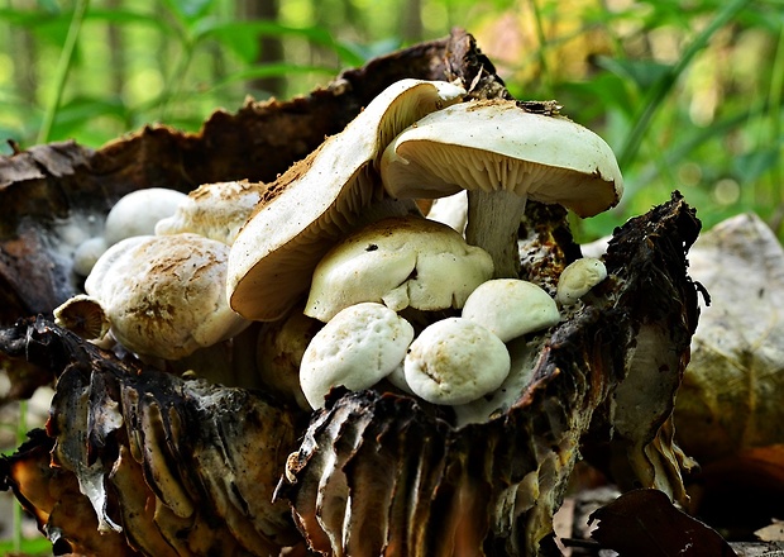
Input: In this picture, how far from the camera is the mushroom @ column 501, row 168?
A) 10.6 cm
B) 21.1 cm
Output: A
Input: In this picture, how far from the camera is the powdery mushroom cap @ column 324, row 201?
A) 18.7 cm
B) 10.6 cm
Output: B
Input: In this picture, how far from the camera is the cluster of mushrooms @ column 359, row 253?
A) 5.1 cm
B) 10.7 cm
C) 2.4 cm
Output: B
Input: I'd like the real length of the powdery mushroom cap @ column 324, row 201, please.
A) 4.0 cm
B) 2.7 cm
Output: B
